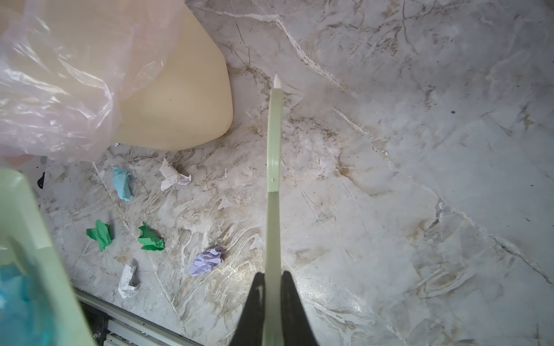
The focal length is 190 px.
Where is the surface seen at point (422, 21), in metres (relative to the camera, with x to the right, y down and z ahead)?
(0.223, -0.209, 0.289)

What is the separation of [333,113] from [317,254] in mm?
217

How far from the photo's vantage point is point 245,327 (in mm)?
62

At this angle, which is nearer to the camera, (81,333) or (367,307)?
(81,333)

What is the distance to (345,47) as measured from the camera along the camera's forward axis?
323mm

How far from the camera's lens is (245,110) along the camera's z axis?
0.374 metres

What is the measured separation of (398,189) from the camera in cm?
28.4

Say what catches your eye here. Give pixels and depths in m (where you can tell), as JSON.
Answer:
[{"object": "brush", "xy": [274, 134]}, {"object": "table", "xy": [419, 179], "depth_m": 0.276}]

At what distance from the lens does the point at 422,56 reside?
11.27 inches

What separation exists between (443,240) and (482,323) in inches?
3.90

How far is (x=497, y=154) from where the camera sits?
251 mm

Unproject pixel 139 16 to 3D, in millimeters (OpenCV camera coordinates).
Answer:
(-112, -122, 163)

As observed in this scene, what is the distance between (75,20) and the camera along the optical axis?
0.431ft

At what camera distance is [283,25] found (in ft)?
1.187

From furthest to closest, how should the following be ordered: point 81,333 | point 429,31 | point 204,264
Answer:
point 204,264
point 429,31
point 81,333

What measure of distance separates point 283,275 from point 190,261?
1.211 feet

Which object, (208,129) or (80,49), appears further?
(208,129)

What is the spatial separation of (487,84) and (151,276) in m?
0.655
